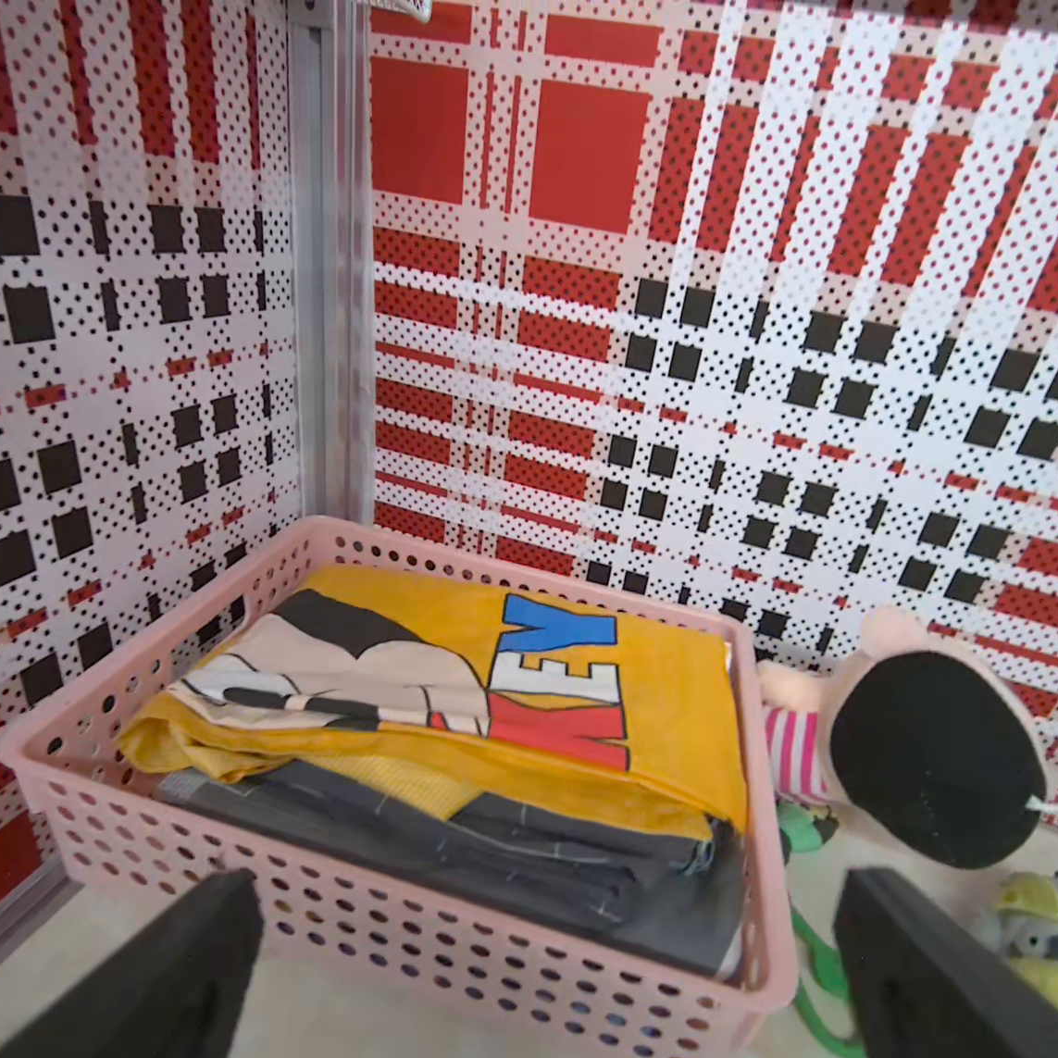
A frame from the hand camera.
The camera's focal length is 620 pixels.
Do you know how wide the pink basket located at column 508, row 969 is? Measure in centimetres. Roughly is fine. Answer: About 34 centimetres.
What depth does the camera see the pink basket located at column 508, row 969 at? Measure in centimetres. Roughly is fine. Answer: About 25 centimetres.
